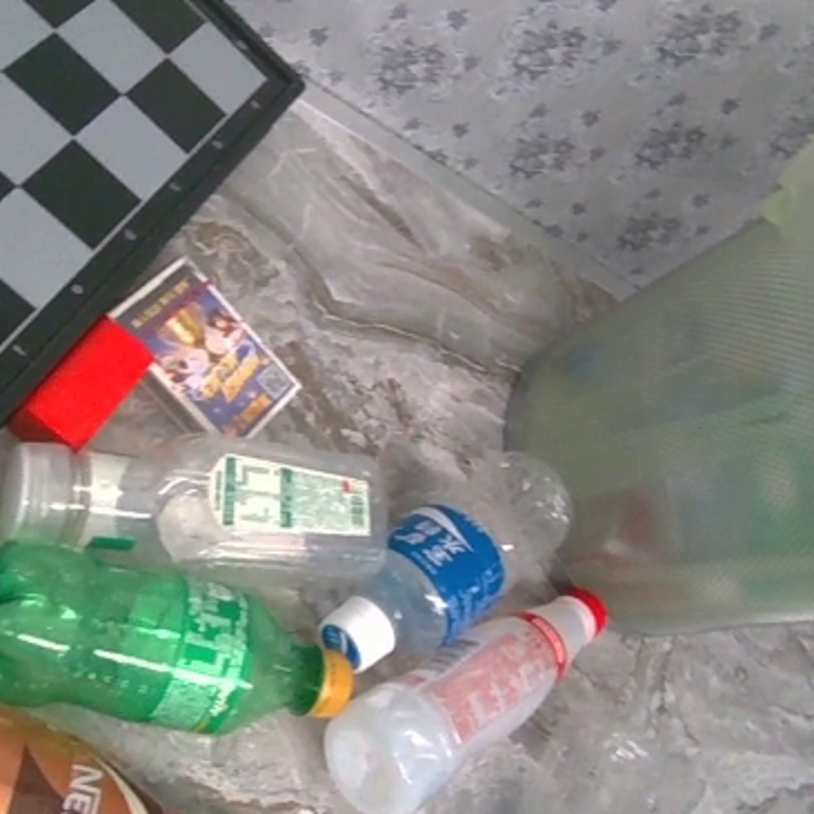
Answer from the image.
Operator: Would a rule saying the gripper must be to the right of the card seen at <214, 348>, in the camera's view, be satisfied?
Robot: yes
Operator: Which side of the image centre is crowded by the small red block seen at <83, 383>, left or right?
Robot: left
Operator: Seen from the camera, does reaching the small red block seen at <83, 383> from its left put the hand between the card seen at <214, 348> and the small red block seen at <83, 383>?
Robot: no
